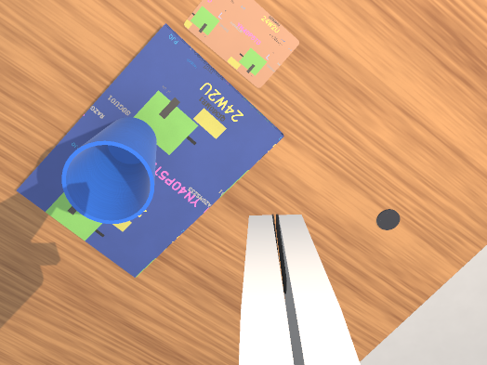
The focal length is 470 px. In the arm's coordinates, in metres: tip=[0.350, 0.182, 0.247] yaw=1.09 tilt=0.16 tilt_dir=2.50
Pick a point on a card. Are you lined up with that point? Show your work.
Card: pixel (241, 32)
Spot straight below the gripper: (240, 54)
Error right in the picture ≈ 0.001 m
Error up in the picture ≈ 0.018 m
Picture right, in the arm's axes = (cos(yaw), sin(yaw)) = (cos(1.09), sin(1.09)) = (0.462, 0.887)
Picture up, in the arm's axes = (-sin(yaw), cos(yaw)) = (-0.887, 0.462)
Move = error right × picture right + error up × picture up = 0.001 × (0.462, 0.887) + 0.018 × (-0.887, 0.462) = (-0.016, 0.009) m
New position = tip + move = (0.350, 0.182) + (-0.016, 0.009) = (0.334, 0.191) m
Distance to move = √((-0.016)² + 0.009²) = 0.018 m
Lined up (within 0.02 m)? 0.018 < 0.02, so yes
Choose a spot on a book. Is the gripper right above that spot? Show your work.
Book: pixel (189, 149)
Spot straight below the gripper: (240, 54)
Error right in the picture ≈ -0.048 m
Error up in the picture ≈ -0.083 m
Picture right, in the arm's axes = (cos(yaw), sin(yaw)) = (cos(1.09), sin(1.09)) = (0.462, 0.887)
Picture up, in the arm's axes = (-sin(yaw), cos(yaw)) = (-0.887, 0.462)
Move = error right × picture right + error up × picture up = -0.048 × (0.462, 0.887) + (-0.083) × (-0.887, 0.462) = (0.051, -0.081) m
New position = tip + move = (0.350, 0.182) + (0.051, -0.081) = (0.401, 0.101) m
Distance to move = √(0.051² + (-0.081)²) = 0.096 m
Lined up (within 0.02 m)? 0.096 ≥ 0.02, so no
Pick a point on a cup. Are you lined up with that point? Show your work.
Cup: pixel (112, 173)
Spot straight below the gripper: (240, 54)
Error right in the picture ≈ -0.113 m
Error up in the picture ≈ -0.093 m
Picture right, in the arm's axes = (cos(yaw), sin(yaw)) = (cos(1.09), sin(1.09)) = (0.462, 0.887)
Picture up, in the arm's axes = (-sin(yaw), cos(yaw)) = (-0.887, 0.462)
Move = error right × picture right + error up × picture up = -0.113 × (0.462, 0.887) + (-0.093) × (-0.887, 0.462) = (0.030, -0.143) m
New position = tip + move = (0.350, 0.182) + (0.030, -0.143) = (0.380, 0.039) m
Distance to move = √(0.030² + (-0.143)²) = 0.146 m
Lined up (within 0.02 m)? 0.146 ≥ 0.02, so no
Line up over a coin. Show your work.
Coin: pixel (388, 219)
Spot straight below the gripper: (240, 54)
Error right in the picture ≈ 0.142 m
Error up in the picture ≈ -0.167 m
Picture right, in the arm's axes = (cos(yaw), sin(yaw)) = (cos(1.09), sin(1.09)) = (0.462, 0.887)
Picture up, in the arm's axes = (-sin(yaw), cos(yaw)) = (-0.887, 0.462)
Move = error right × picture right + error up × picture up = 0.142 × (0.462, 0.887) + (-0.167) × (-0.887, 0.462) = (0.214, 0.049) m
New position = tip + move = (0.350, 0.182) + (0.214, 0.049) = (0.564, 0.231) m
Distance to move = √(0.214² + 0.049²) = 0.220 m
Lined up before moving (within 0.02 m)? 0.220 ≥ 0.02, so no
